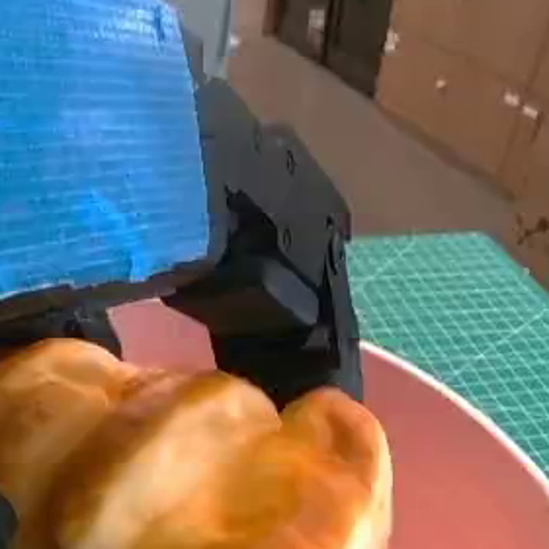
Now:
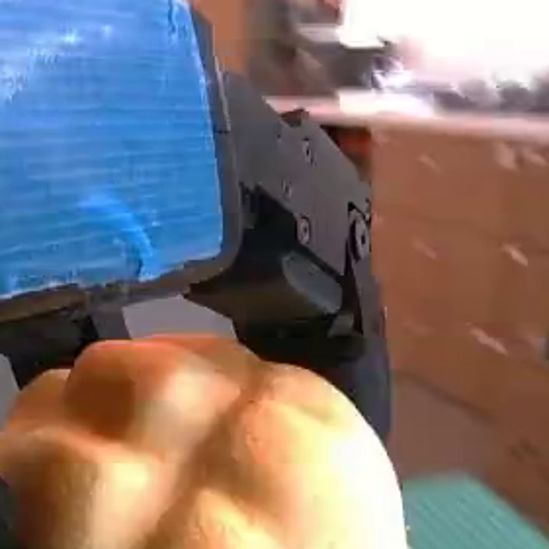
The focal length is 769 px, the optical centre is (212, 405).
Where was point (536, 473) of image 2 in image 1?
[544, 253]
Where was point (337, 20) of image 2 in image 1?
out of view
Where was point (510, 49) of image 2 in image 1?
out of view
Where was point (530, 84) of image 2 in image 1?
out of view
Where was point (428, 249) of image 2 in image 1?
out of view
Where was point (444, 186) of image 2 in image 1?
out of view
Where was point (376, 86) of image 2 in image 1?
out of view
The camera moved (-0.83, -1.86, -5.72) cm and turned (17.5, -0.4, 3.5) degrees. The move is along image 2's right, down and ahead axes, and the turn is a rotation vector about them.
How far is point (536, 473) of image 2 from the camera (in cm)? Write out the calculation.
Same point in image 1: (544, 253)
Lens distortion: small
Corrected for the turn = (544, 253) rotated by (-17.5, 0.4, -3.5) degrees = (542, 470)
Parallax in x = 542 − 536 = 6 px, too small to triangulate
Depth by eye ≈ 186.1 cm
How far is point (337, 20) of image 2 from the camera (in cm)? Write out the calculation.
Same point in image 1: out of view, so can't triangulate
Depth by eye ≈ 280.0 cm
